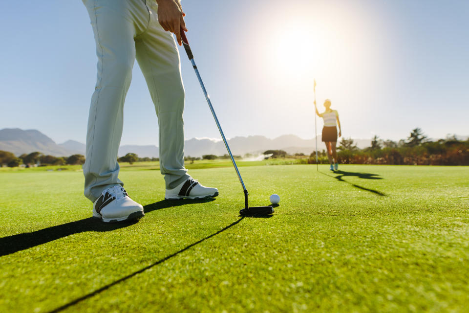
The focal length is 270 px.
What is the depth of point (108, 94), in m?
1.071
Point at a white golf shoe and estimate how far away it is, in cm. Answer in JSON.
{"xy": [190, 191], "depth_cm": 138.8}
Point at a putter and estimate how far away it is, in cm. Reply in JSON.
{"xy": [246, 208], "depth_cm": 104.2}
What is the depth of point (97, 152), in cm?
106.0
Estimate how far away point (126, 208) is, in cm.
98.2
